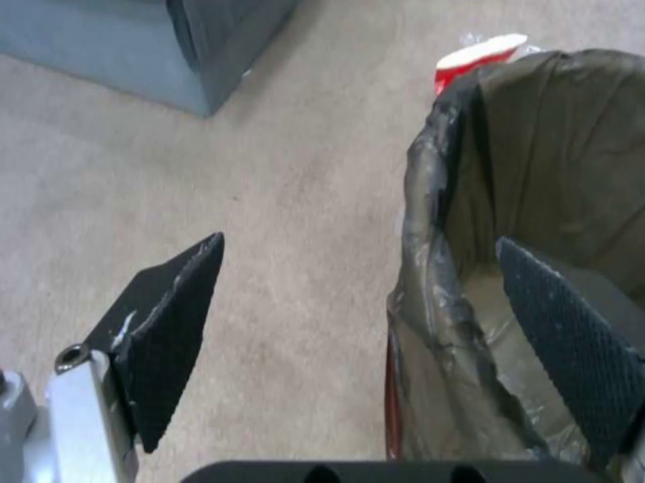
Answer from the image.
Can you tell how far the trash can @ (431, 269) is from the camera? A rough figure will do. Answer: Approx. 150 mm
What distance separates the spot at pixel (512, 342) from the camera? A rough figure will do. Answer: Approx. 349 mm
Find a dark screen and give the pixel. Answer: I can't find the dark screen in this picture.
